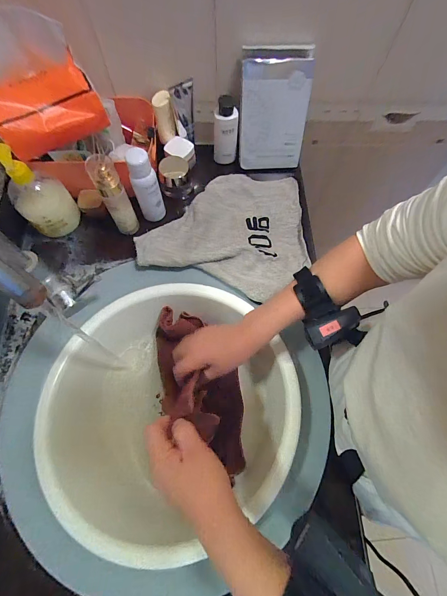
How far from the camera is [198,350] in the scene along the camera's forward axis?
1.297 feet

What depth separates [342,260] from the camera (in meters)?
0.36

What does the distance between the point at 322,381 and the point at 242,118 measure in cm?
49.5

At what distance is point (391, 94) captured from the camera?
0.57 meters

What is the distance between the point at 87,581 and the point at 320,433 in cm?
36.4

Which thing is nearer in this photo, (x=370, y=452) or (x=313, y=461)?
(x=370, y=452)

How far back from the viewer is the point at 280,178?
0.63 m

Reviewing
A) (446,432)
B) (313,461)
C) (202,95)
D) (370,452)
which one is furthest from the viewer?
(202,95)

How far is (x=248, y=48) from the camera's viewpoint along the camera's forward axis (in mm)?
486

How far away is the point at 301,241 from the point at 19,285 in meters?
0.46

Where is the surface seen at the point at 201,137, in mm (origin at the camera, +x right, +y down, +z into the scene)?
(-47, -353, 645)

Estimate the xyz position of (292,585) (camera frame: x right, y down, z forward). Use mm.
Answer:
(55, 225, 224)

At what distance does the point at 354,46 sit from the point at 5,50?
532mm

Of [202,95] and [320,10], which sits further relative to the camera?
[202,95]

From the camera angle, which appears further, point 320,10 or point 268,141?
point 268,141

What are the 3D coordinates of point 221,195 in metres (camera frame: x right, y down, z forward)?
(-0.002, -0.204, 0.577)

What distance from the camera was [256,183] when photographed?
601 millimetres

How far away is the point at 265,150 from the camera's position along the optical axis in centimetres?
60.1

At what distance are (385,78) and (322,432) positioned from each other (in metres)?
0.65

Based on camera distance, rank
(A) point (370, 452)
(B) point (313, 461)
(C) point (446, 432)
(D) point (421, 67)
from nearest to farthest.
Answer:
(C) point (446, 432) < (A) point (370, 452) < (B) point (313, 461) < (D) point (421, 67)

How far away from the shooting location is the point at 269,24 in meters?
0.45

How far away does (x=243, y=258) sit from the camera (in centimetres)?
51.9

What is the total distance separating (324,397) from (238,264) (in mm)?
264
